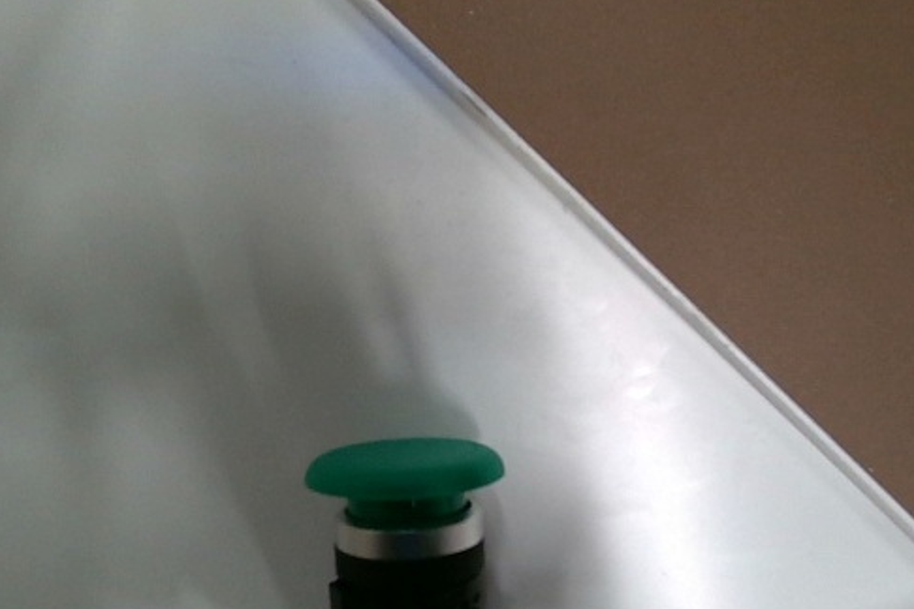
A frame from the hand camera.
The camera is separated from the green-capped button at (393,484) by 14 cm.
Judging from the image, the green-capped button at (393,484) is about 4 cm long.
